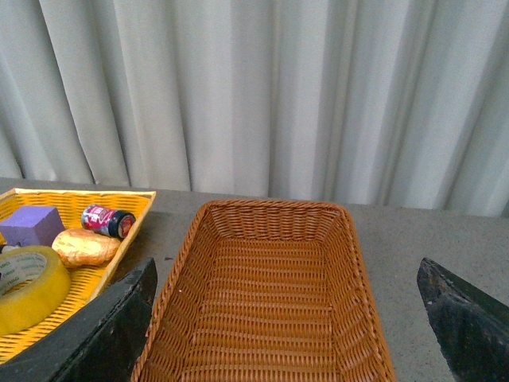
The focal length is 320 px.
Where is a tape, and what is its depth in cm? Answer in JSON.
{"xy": [29, 290], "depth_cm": 38.9}
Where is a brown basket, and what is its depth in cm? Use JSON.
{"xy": [270, 205], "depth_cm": 52.2}
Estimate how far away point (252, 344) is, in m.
0.366
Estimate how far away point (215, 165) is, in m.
0.667
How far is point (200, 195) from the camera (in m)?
0.689
